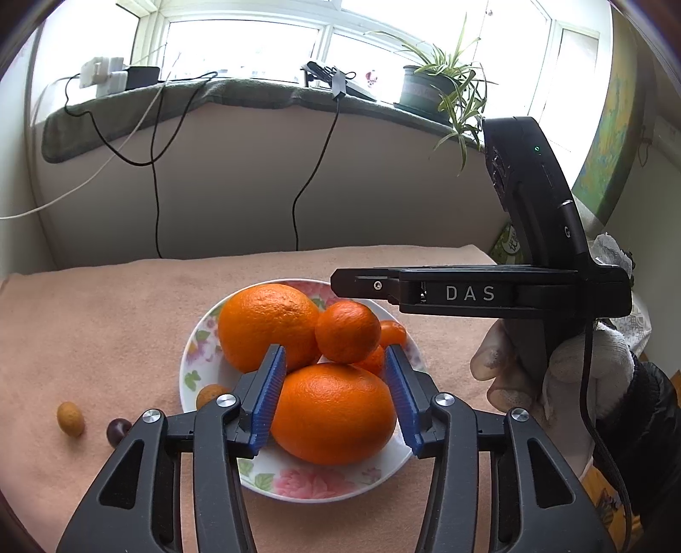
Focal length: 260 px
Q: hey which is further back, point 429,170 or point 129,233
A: Point 429,170.
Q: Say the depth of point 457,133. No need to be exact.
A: 34 centimetres.
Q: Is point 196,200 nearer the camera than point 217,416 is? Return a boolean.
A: False
